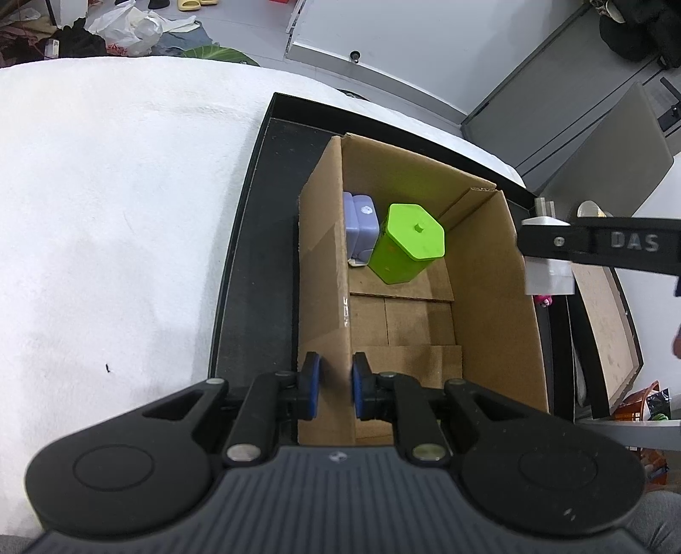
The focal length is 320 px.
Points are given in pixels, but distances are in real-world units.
The vector from point (x=373, y=309) to point (x=70, y=353) has a length of 24.7 cm.
From the camera's viewpoint, the closer of point (x=510, y=253) and point (x=551, y=82) is point (x=510, y=253).
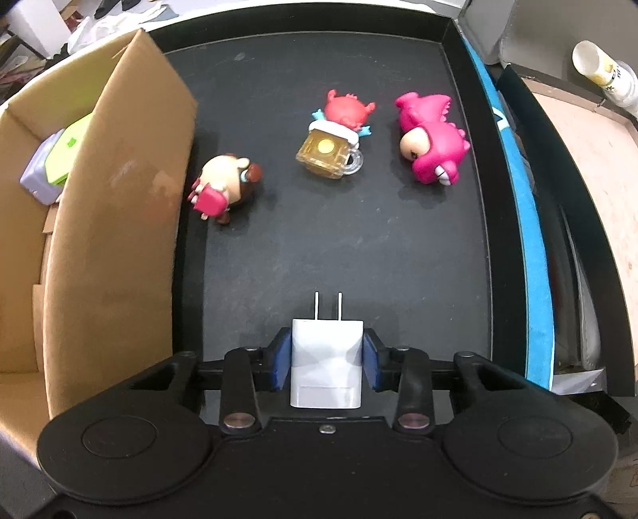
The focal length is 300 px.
The vector from point (x=461, y=254) to point (x=435, y=112) has a length of 9.5 cm.
From the camera's viewpoint, the closer of point (x=454, y=56) and point (x=435, y=112) is point (x=435, y=112).
